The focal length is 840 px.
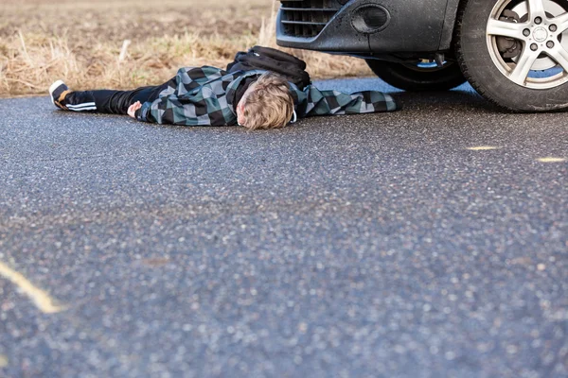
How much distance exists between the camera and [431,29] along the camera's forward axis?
4.68 metres

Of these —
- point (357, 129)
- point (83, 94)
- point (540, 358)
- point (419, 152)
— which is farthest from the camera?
point (83, 94)

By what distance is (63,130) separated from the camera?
5.31 m

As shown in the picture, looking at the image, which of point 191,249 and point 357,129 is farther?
point 357,129

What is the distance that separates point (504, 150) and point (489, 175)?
517 millimetres

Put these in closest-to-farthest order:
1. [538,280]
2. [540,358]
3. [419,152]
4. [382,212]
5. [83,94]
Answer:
[540,358] < [538,280] < [382,212] < [419,152] < [83,94]

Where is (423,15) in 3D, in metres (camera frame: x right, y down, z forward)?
(0.78, -0.97, 4.66)

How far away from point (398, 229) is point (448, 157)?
3.86 feet

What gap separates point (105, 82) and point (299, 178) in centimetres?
417

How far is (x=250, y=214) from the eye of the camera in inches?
122

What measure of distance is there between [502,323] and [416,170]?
1.64m

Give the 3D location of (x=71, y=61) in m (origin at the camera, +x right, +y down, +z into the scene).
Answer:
(-1.94, -1.16, 7.63)

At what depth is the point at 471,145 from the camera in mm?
4191

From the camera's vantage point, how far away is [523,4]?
4734 millimetres

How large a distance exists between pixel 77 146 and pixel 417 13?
205cm

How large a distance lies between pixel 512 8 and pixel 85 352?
3.55 metres

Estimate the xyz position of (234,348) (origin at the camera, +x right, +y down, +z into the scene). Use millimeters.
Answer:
(-121, 390, 2045)

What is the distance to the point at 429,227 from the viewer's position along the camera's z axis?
9.41ft

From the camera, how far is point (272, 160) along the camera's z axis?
407 centimetres

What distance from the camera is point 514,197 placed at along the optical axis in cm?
317

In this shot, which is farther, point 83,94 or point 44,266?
point 83,94

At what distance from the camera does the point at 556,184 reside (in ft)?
10.9

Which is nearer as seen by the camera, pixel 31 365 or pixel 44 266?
pixel 31 365
